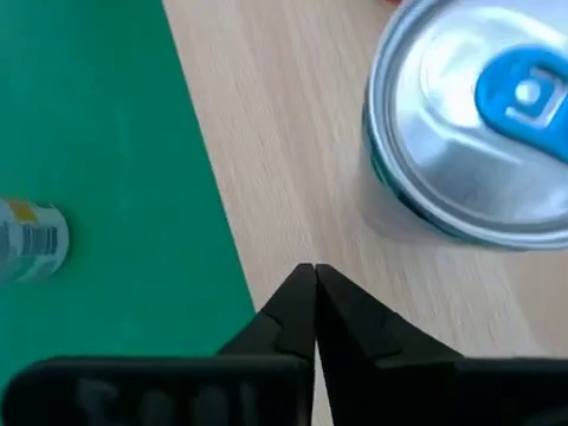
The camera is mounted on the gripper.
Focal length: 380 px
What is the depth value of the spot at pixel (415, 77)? 10.5 cm
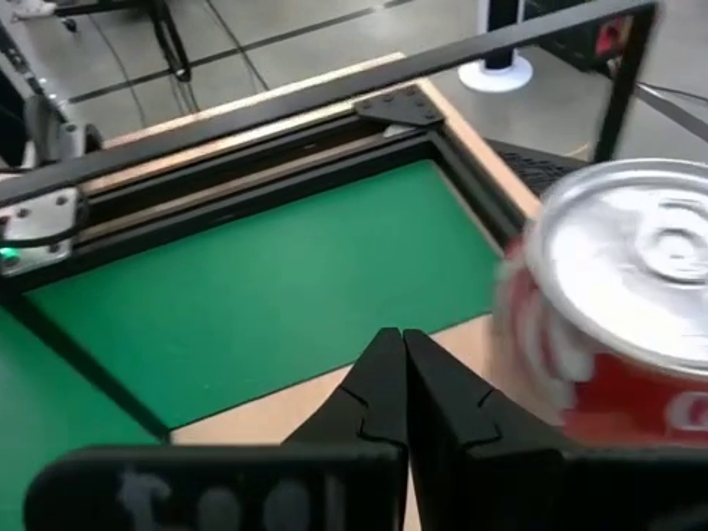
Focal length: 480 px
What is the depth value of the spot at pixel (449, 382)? 7.7 cm
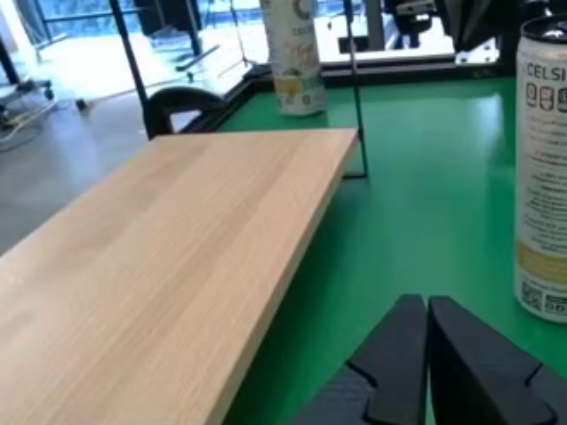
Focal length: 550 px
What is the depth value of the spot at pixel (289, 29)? 65.5 cm
